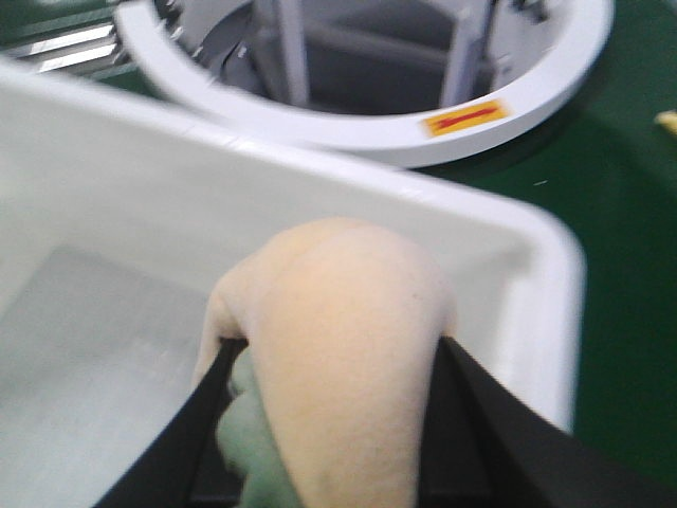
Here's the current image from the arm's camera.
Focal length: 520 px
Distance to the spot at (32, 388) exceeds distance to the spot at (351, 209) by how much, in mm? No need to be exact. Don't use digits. One hundred twenty-eight millimetres.
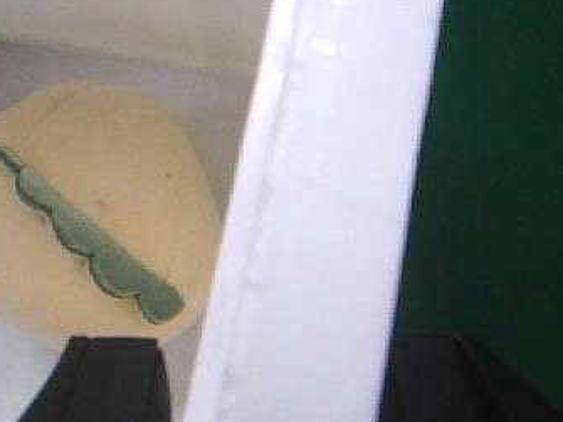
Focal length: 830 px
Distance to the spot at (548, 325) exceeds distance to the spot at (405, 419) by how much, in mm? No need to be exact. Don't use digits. Two hundred thirty-four millimetres.
